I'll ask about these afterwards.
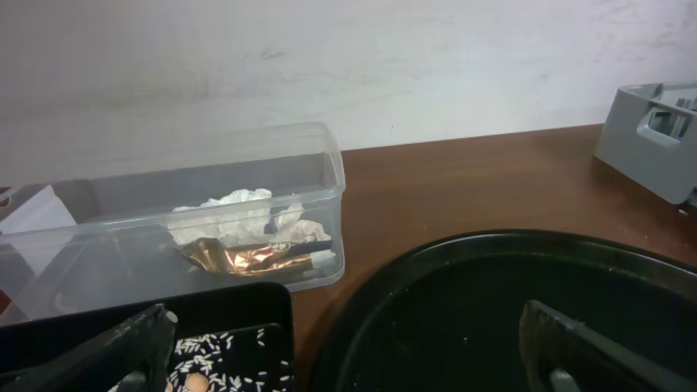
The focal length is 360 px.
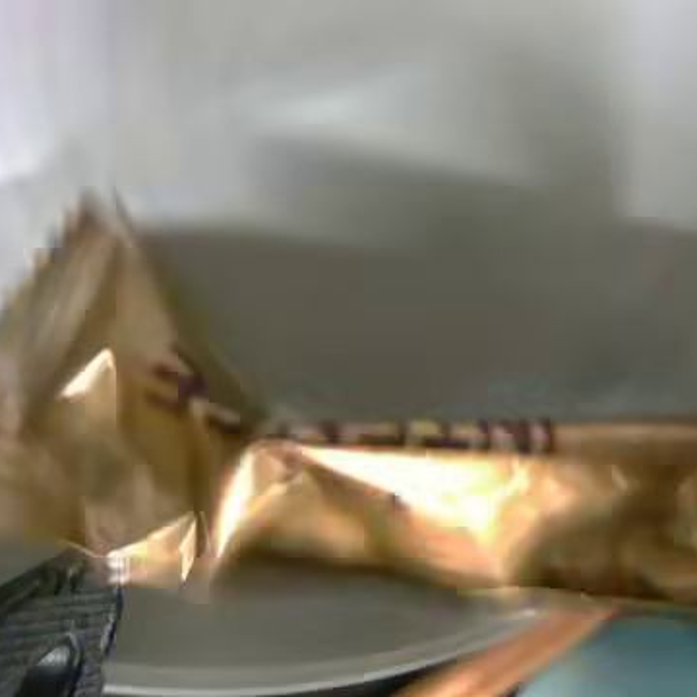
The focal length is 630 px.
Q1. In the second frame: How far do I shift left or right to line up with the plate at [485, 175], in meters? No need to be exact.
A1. 0.01 meters right to line up with the plate at [485, 175].

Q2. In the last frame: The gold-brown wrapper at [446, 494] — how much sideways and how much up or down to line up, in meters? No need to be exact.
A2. Move 0.00 meters right and 0.01 meters up to align with the gold-brown wrapper at [446, 494].

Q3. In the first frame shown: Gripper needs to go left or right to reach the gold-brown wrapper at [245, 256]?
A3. Going by the photo, left.

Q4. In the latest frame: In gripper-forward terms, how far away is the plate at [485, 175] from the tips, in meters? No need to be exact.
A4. 0.03 meters in the pointing direction.

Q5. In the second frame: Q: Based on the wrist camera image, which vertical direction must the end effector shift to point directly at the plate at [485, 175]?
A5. That's a move up.

